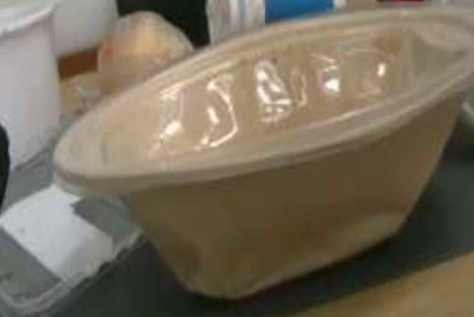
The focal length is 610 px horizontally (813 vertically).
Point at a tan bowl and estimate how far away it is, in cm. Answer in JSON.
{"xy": [282, 150], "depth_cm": 21.2}
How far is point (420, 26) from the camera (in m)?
0.313
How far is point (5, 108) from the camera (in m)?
0.483
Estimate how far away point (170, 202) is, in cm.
23.0
